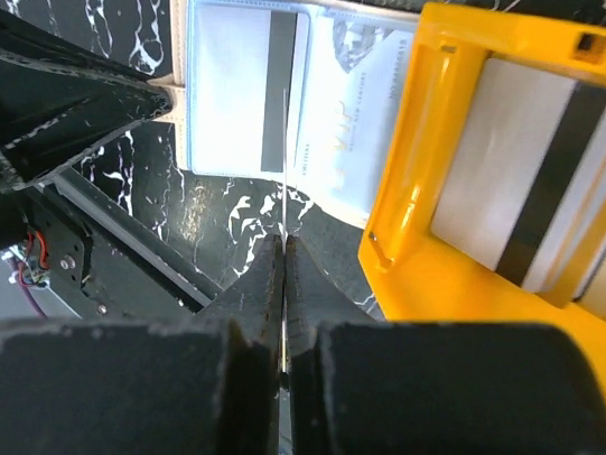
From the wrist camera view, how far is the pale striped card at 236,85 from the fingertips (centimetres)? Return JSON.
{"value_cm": 11.4}
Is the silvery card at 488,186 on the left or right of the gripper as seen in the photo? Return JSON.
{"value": "right"}
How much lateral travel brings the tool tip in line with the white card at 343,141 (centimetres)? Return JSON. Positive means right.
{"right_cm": 2.8}
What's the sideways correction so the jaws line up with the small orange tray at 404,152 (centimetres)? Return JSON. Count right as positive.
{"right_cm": 4.9}
